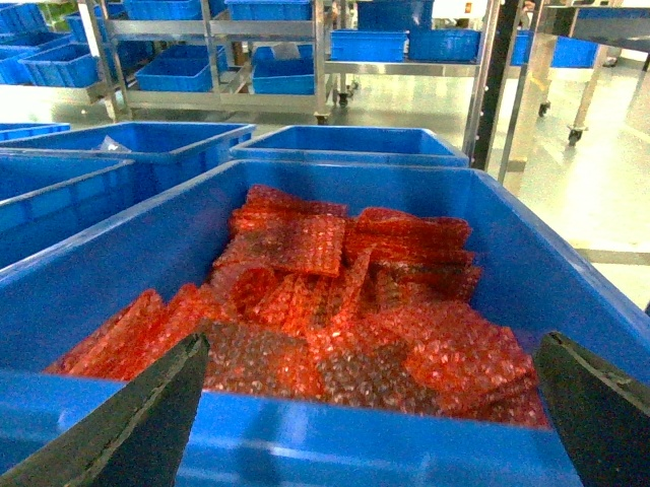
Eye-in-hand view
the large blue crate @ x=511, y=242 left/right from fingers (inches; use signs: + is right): 6
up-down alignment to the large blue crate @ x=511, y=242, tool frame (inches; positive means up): -4
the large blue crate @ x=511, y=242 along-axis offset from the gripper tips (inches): 10
